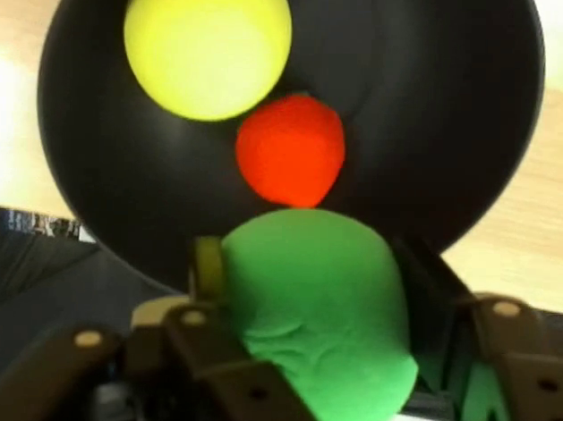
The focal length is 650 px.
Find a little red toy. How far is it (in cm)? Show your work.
Location: (291, 152)
Edge pixels: (235, 151), (345, 151)
Size in pixels = 345 - 235 = 110 px
Real size ≈ 4.5 cm
Distance from the camera = focal length × real size / size in pixels = 650 × 4.5 / 110 = 26.6 cm
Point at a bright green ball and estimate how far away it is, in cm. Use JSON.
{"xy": [320, 333], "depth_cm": 14.9}
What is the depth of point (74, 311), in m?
1.323
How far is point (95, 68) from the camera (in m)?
0.245
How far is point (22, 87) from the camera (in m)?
0.286
